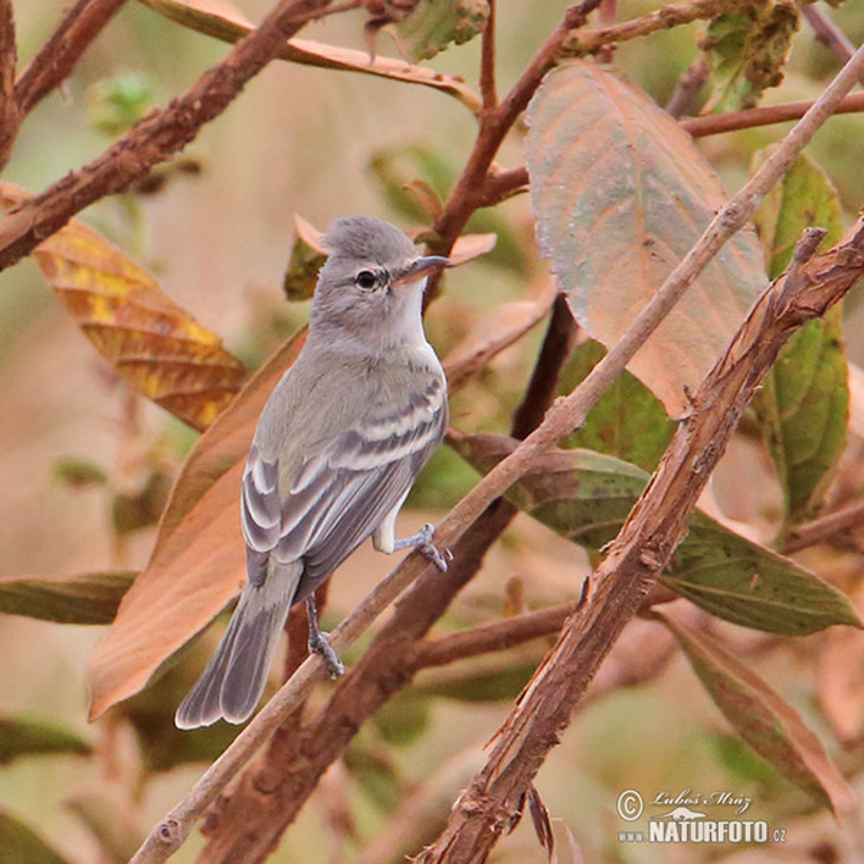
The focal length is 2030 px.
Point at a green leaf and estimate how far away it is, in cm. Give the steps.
Pixel: (693, 565)
Opposite edges: (451, 435), (860, 625)
Apparent size = √((860 - 451)² + (625 - 435)²) = 451 px
True size ≈ 7.4 cm
Depth = focal length × true size / apparent size = 2030 × 7.4 / 451 = 33.3 cm
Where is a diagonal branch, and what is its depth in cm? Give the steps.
Pixel: (380, 661)
Opposite edges: (234, 860), (570, 316)
Apparent size = √((570 - 234)² + (860 - 316)²) = 639 px
True size ≈ 11.5 cm
Depth = focal length × true size / apparent size = 2030 × 11.5 / 639 = 36.5 cm
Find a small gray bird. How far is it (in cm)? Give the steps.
Pixel: (330, 454)
Opposite edges: (235, 722), (408, 238)
Apparent size = √((408 - 235)² + (722 - 238)²) = 514 px
True size ≈ 9.9 cm
Depth = focal length × true size / apparent size = 2030 × 9.9 / 514 = 39.1 cm
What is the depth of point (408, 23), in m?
0.317
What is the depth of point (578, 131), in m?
0.326
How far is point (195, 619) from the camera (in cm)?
33.4
